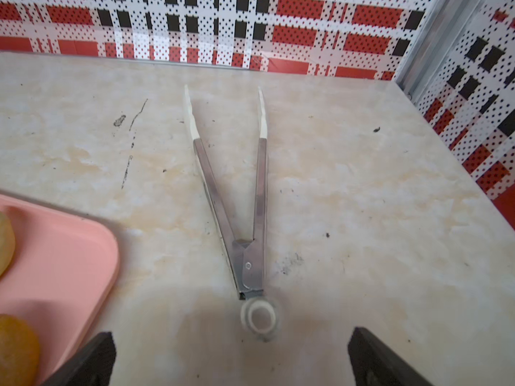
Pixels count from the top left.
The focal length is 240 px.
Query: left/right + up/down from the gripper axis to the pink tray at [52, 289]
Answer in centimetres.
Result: left: 11.1 centimetres / down: 2.5 centimetres
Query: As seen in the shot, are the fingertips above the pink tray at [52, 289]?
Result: no
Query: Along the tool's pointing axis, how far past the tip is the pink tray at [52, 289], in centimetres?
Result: ~5.6 centimetres
